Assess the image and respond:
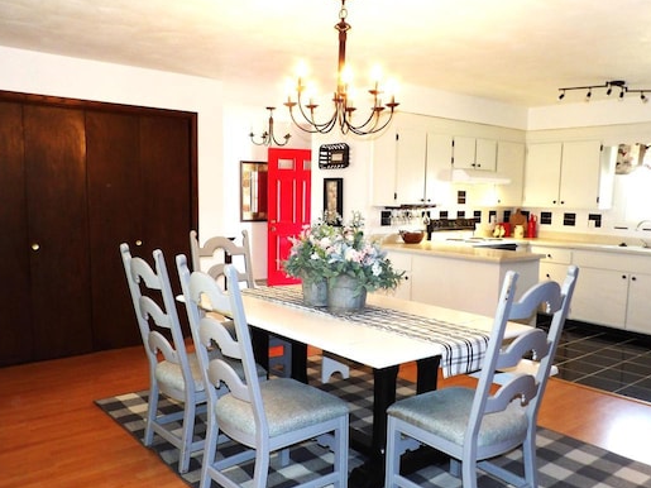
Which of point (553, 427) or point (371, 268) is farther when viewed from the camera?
point (553, 427)

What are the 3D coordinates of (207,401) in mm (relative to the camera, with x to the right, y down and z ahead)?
(-533, 715, 2652)

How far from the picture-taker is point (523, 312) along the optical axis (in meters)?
2.05

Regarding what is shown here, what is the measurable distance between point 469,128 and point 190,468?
4.53 m

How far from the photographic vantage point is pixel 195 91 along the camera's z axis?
16.8 feet

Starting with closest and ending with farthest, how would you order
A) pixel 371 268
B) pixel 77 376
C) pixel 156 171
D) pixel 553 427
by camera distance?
pixel 371 268
pixel 553 427
pixel 77 376
pixel 156 171

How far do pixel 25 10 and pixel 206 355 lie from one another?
2235mm

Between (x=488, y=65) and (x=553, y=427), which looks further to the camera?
(x=488, y=65)

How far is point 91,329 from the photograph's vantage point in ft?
15.8

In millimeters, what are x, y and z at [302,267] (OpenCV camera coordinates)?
(-113, 118, 2923)

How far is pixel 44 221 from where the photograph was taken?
4521 mm

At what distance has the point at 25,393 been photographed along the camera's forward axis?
3858 mm

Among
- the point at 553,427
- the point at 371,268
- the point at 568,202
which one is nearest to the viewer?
the point at 371,268

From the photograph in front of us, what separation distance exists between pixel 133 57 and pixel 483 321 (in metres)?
3.23

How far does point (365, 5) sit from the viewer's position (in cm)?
310

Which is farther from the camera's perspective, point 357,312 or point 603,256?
point 603,256

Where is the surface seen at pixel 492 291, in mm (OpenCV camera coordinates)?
(1344, 382, 4647)

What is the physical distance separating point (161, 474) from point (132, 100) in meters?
3.12

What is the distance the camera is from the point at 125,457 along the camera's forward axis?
2.93 metres

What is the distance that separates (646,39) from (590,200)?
2.81m

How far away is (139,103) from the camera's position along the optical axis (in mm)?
4813

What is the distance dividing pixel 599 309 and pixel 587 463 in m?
3.21

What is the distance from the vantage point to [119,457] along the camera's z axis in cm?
294
